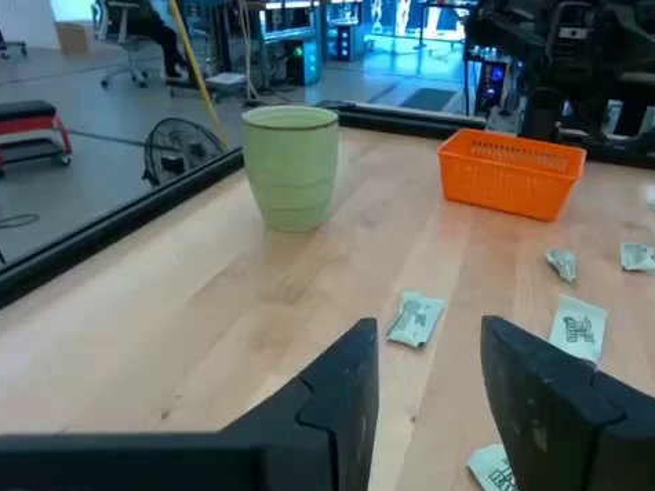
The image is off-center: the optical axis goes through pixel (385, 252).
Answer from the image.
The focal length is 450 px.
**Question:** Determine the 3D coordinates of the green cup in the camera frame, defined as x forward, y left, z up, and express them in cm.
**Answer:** (36.7, 7.7, 10.0)

